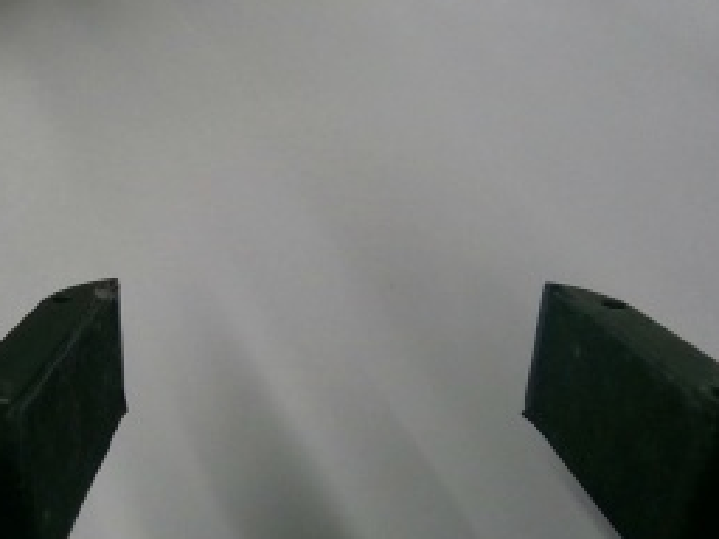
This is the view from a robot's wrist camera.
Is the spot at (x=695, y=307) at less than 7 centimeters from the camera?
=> nope
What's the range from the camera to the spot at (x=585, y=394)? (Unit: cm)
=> 9 centimeters
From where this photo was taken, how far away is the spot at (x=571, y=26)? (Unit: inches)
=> 8 inches
